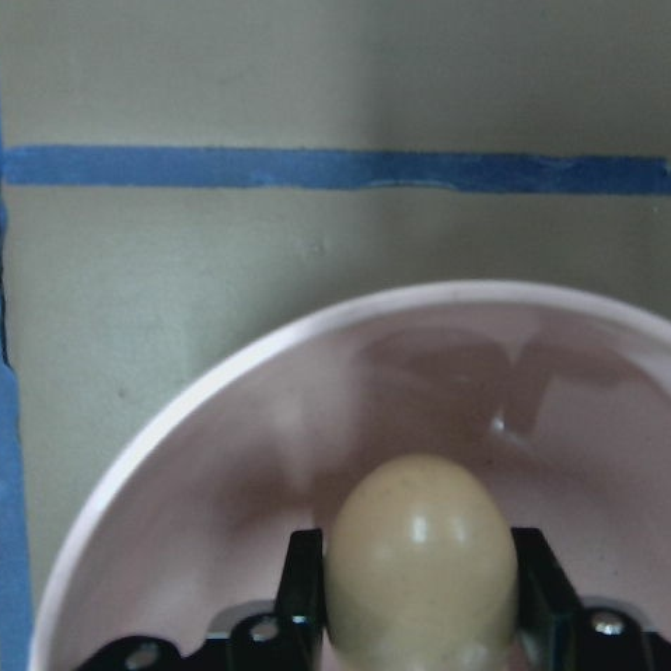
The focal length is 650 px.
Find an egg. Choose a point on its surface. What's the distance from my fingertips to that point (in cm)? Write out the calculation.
Where the fingertips would meet: at (414, 570), depth ~ 16.0 cm
Egg: at (420, 552), depth ~ 13.2 cm
Forward = object depth - fingertip depth = 13.2 - 16.0 = -2.8 cm
Right of the fingertips ~ -0.1 cm
Down from the fingertips ~ -1.4 cm
Straight-line distance = sqrt(forward**2 + right**2 + down**2) = sqrt((-2.8)**2 + (-0.1)**2 + (-1.4)**2) = 3.1 cm
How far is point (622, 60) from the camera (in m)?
0.168
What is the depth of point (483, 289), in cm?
16.5
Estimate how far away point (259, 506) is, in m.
0.167
